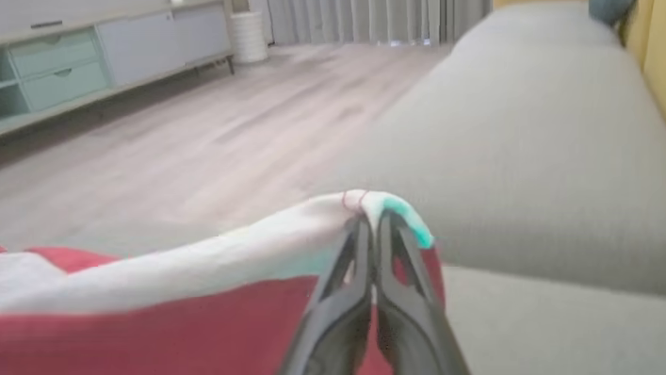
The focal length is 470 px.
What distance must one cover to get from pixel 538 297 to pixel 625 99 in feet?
2.239

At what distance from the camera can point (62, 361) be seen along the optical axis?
13.4 centimetres

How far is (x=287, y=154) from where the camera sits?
181.2 cm

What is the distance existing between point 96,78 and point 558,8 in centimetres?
227.2

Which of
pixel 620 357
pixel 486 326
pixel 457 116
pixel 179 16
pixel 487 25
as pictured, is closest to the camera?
pixel 620 357

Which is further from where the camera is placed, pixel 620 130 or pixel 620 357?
pixel 620 130

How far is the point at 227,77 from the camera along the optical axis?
3262mm

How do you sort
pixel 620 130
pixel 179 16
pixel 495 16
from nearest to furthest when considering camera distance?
pixel 620 130
pixel 495 16
pixel 179 16

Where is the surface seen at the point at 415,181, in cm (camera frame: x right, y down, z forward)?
(11.9, -0.9, 65.6)

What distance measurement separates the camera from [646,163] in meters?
0.628

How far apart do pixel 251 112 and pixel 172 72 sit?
0.757 m

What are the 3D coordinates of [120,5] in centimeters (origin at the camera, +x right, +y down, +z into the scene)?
(-126.8, -109.0, 286.1)

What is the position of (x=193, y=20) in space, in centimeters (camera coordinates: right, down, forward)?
(-85.9, -103.6, 294.6)

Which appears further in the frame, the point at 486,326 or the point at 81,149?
the point at 81,149

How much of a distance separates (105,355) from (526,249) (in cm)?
50.8

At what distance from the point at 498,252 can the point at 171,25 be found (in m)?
2.713

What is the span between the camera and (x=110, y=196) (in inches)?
65.53

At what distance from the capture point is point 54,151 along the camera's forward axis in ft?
7.226

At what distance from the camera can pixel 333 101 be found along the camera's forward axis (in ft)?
7.956

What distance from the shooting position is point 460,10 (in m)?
3.545

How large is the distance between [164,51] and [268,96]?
0.676m

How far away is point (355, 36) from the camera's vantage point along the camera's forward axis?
400.5cm

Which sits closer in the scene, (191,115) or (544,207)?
(544,207)
